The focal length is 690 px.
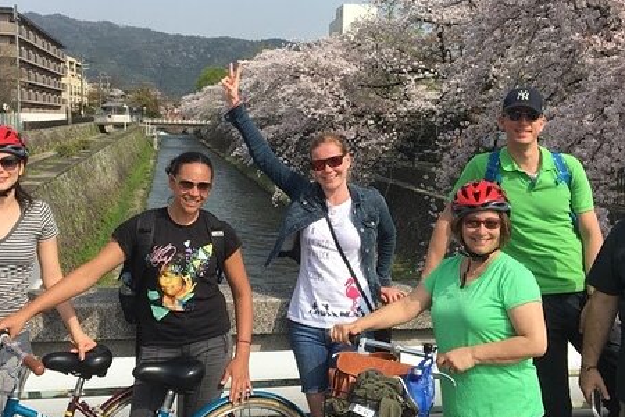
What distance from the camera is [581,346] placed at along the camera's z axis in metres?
3.43

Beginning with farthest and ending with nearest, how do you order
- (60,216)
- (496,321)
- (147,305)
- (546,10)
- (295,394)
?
(60,216) → (546,10) → (295,394) → (147,305) → (496,321)

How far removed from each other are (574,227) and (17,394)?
102 inches

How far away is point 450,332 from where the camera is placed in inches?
108

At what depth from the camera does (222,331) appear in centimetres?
328

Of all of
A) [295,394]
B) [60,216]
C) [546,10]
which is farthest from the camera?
[60,216]

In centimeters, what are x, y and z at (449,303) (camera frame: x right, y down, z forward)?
(53, 37, 275)

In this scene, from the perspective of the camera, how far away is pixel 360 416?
270cm

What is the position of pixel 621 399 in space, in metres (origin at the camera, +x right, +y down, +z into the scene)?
(1.28, 0.79, 2.97)

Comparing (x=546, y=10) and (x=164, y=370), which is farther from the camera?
(x=546, y=10)

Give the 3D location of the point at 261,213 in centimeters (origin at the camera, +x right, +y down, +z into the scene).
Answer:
(-200, 18, 2736)

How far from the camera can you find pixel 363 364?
9.51ft

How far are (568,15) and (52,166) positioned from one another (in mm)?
18654

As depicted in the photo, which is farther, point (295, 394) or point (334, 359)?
point (295, 394)

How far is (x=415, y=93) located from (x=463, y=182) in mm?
15550

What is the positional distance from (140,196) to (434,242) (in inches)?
1165

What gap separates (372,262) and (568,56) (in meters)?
7.25

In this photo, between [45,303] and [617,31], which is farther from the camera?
[617,31]

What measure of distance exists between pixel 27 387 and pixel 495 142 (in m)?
10.0

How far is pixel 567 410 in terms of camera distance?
11.3 ft

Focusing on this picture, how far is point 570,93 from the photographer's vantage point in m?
9.85

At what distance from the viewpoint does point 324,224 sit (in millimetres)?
3286

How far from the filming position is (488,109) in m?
13.0
